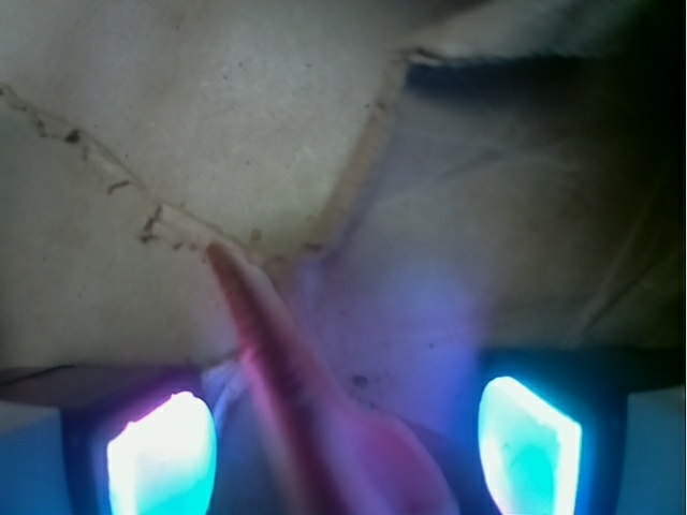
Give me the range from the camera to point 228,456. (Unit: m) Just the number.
0.066
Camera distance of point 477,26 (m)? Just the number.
0.056
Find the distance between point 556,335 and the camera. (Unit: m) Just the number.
0.061
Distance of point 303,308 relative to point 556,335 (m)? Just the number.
0.045
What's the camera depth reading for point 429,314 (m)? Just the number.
0.061
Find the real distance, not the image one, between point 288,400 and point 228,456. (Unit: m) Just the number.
0.017
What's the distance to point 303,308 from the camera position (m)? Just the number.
0.061
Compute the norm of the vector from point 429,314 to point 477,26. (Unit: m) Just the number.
0.049
